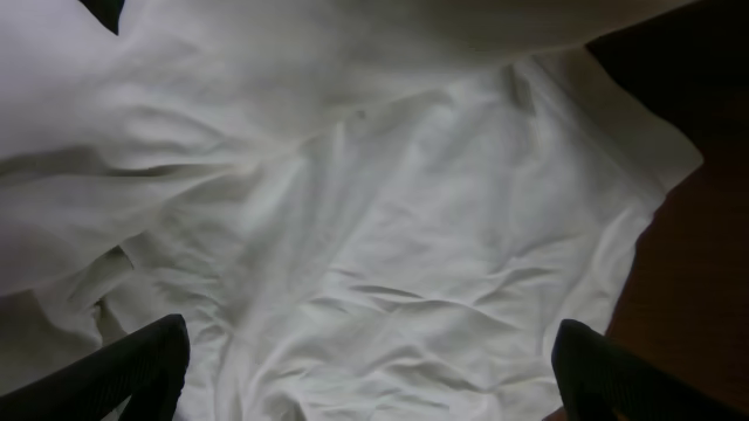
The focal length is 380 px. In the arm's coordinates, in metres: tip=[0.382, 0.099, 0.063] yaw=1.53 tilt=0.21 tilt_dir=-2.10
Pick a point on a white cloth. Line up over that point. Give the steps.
White cloth: at (372, 212)
Spot straight below the gripper: (403, 233)
Error right in the picture ≈ -0.013 m
Error up in the picture ≈ 0.008 m
Picture right, in the arm's axes = (cos(yaw), sin(yaw)) = (cos(1.53), sin(1.53)) = (0.041, 0.999)
Picture up, in the arm's axes = (-sin(yaw), cos(yaw)) = (-0.999, 0.041)
Move = error right × picture right + error up × picture up = -0.013 × (0.041, 0.999) + 0.008 × (-0.999, 0.041) = (-0.009, -0.013) m
Target = tip + move = (0.382, 0.099) + (-0.009, -0.013) = (0.373, 0.086) m
Length of the move = √((-0.009)² + (-0.013)²) = 0.016 m
Lined up already (within 0.02 m)? 0.016 < 0.02, so yes
